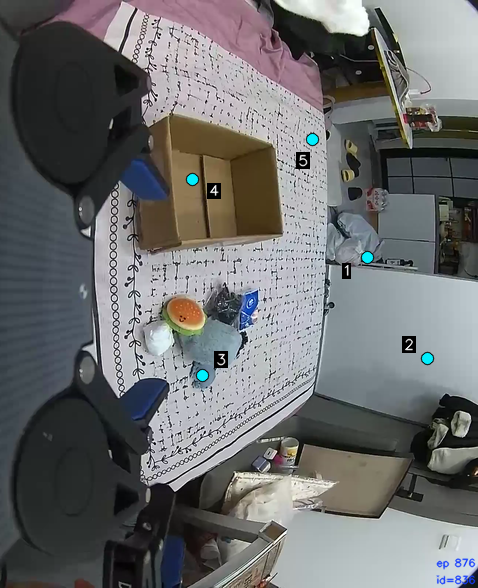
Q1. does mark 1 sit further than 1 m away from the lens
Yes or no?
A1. yes

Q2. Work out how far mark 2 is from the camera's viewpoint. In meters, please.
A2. 1.267

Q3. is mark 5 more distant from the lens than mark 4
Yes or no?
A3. yes

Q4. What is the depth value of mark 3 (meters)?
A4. 0.457

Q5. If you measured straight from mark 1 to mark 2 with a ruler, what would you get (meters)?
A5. 0.796

